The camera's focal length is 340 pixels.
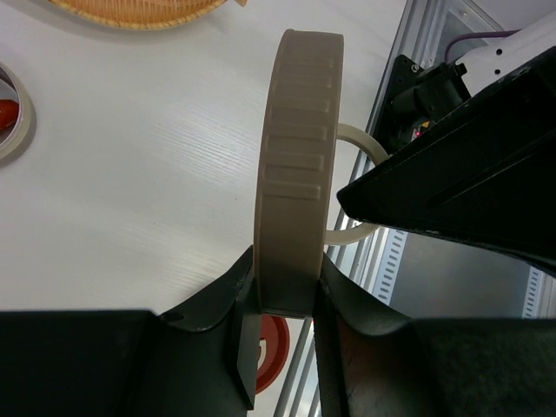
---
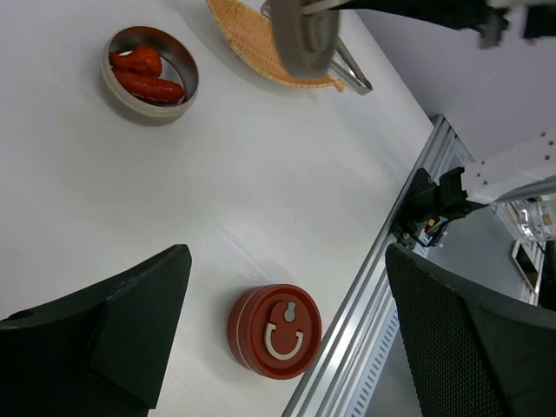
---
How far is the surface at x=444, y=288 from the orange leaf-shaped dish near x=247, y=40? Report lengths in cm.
Approximately 56.3 centimeters.
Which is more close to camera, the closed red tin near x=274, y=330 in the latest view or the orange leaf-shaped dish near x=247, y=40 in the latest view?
The closed red tin.
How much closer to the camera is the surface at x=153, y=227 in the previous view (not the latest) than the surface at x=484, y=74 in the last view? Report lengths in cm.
36.2 centimeters.
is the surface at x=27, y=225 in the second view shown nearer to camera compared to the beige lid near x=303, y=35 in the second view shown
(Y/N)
N.
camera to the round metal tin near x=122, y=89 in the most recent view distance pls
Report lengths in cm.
Approximately 38.5 centimeters.
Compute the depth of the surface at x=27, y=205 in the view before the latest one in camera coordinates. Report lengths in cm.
Approximately 35.3 centimeters.
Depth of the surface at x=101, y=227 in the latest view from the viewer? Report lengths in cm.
Approximately 38.9 centimeters.
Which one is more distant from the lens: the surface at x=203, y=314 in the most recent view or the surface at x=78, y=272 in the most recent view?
The surface at x=203, y=314 in the most recent view.
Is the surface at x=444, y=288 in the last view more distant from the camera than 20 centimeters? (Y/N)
N.
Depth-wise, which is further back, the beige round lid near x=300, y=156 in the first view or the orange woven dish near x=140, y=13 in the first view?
The orange woven dish.
